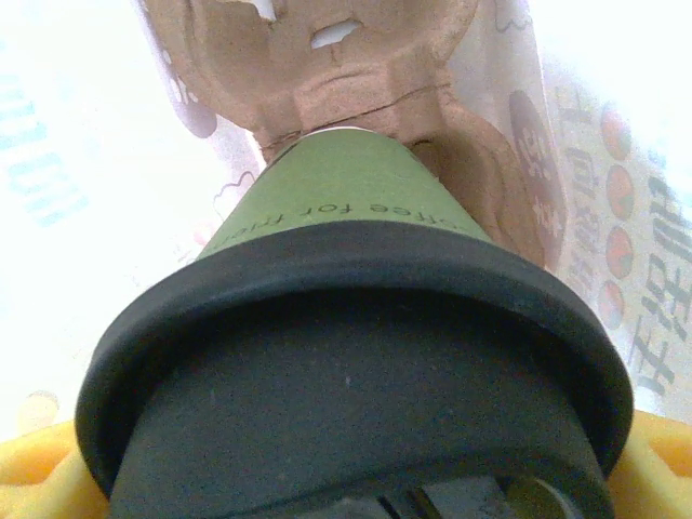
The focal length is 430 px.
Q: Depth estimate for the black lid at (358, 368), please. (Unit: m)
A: About 0.056 m from the camera.
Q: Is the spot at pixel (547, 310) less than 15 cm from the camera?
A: Yes
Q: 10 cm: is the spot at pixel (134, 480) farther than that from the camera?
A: No
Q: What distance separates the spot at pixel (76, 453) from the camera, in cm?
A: It's about 7.4 cm away.
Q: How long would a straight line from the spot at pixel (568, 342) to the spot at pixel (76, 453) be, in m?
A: I'd say 0.084 m.
